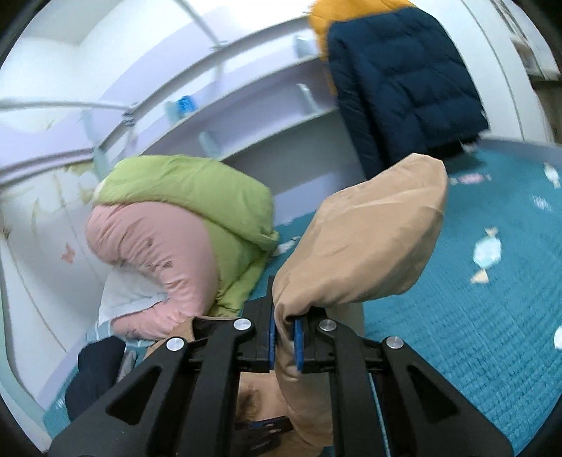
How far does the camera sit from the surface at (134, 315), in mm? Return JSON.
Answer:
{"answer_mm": 535}
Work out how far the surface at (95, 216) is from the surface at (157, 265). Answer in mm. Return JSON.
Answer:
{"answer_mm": 369}
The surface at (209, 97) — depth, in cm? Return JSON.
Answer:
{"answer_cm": 85.9}
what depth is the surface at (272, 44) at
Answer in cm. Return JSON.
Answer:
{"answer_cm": 75.5}
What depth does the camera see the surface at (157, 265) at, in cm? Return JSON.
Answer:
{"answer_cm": 49.1}
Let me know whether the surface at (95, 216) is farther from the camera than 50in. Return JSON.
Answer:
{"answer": false}
